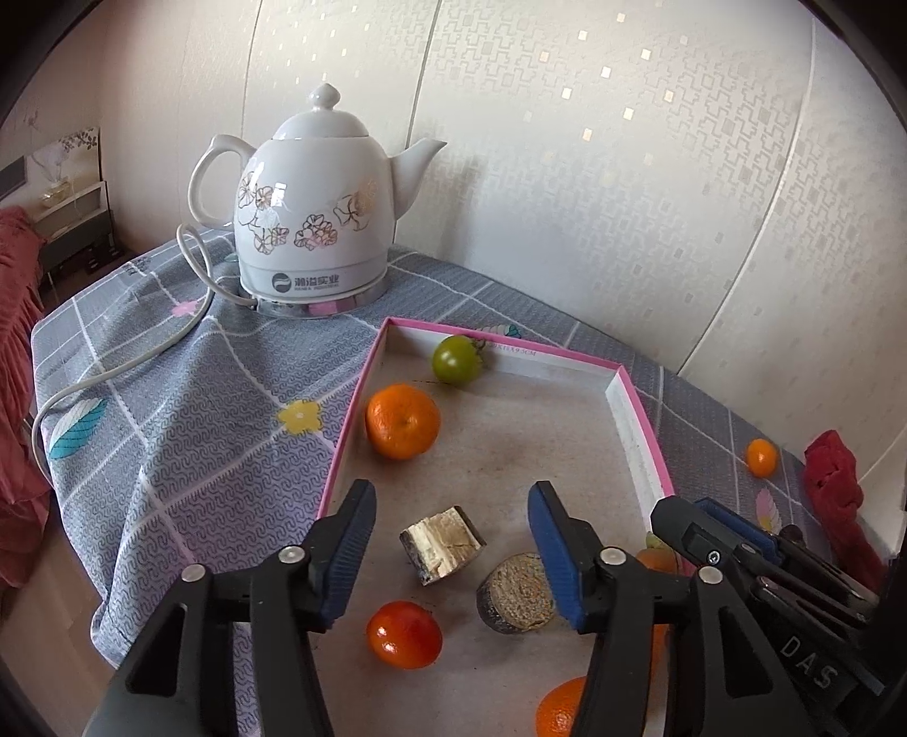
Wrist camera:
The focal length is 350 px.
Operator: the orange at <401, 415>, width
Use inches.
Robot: 1.6 in.
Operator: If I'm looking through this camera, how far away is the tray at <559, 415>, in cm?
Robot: 24.0 cm.
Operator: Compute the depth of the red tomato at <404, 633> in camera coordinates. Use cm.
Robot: 10.7 cm.
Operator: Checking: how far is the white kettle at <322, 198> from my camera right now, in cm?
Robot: 21.2 cm.
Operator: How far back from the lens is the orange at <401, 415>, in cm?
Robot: 17.6 cm.
